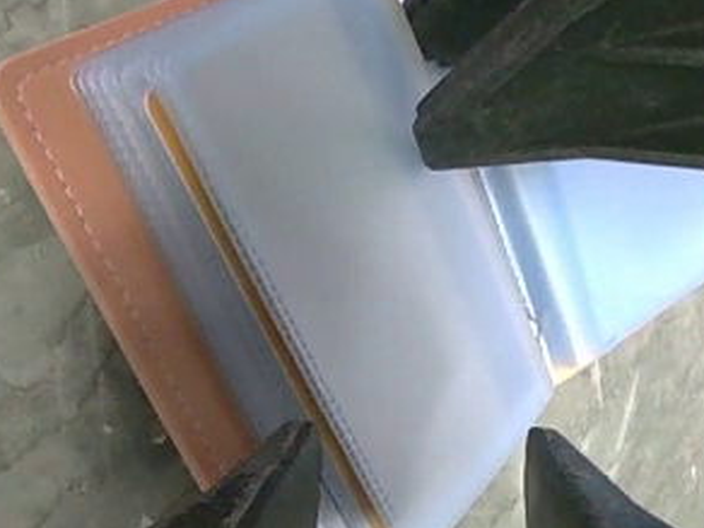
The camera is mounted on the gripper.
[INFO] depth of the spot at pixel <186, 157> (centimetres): 14.0
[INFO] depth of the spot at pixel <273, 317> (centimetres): 14.7
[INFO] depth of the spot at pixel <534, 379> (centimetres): 18.9
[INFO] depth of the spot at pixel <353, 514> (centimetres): 15.8
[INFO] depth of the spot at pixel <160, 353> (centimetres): 14.9
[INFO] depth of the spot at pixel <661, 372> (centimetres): 23.7
